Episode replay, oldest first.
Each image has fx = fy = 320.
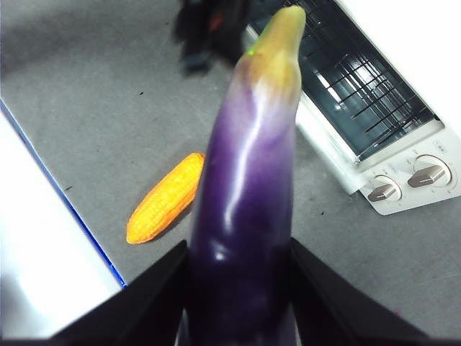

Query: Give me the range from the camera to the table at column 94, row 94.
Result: Around 44.6 centimetres.
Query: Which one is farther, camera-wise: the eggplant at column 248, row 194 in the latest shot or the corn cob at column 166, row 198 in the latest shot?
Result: The corn cob.
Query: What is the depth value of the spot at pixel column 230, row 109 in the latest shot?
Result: Around 10.5 centimetres.
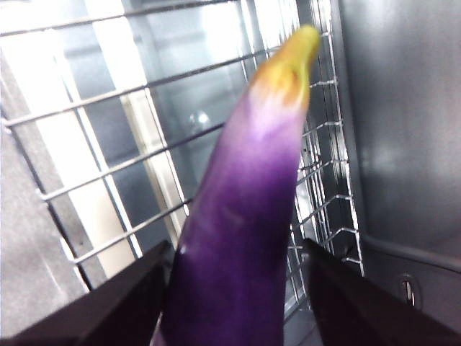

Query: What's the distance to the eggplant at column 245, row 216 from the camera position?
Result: Around 10.5 centimetres.
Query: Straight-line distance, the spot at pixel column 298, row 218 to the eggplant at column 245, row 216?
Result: Around 14.0 centimetres.
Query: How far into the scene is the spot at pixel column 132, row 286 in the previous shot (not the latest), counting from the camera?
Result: Around 8.7 centimetres.
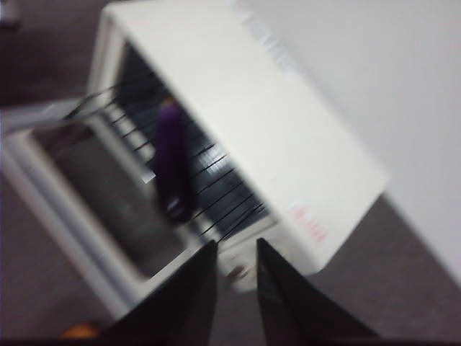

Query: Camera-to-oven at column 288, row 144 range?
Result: Around 38.1 centimetres.
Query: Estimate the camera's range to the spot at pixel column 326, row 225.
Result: Around 35.4 centimetres.
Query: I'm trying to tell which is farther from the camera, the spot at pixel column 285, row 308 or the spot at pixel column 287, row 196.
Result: The spot at pixel column 287, row 196.
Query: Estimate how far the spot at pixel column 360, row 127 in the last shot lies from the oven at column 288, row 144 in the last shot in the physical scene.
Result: Around 44.0 centimetres.
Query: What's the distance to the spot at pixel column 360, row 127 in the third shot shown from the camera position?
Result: Around 75.3 centimetres.
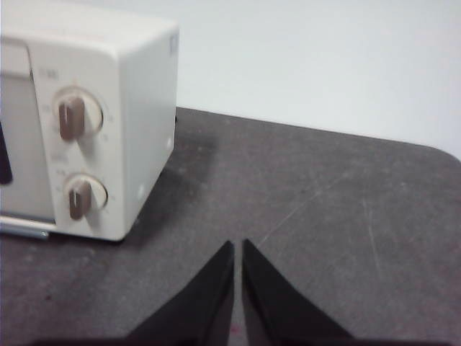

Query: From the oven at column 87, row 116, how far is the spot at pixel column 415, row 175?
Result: Around 57.7 centimetres.
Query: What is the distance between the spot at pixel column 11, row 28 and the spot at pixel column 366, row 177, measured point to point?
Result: Around 52.9 centimetres.
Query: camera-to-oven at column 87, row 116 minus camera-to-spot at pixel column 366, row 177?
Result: Around -32.7 centimetres.
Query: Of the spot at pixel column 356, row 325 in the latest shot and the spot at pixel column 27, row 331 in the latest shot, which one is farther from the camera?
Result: The spot at pixel column 356, row 325 in the latest shot.
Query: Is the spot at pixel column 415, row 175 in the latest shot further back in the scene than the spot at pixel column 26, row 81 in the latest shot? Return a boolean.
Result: True
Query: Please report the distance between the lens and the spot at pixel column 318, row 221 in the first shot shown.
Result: Around 44.7 centimetres.
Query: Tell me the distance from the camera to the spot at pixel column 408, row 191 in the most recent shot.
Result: Around 54.9 centimetres.
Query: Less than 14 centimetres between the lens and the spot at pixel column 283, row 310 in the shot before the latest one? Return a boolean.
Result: True
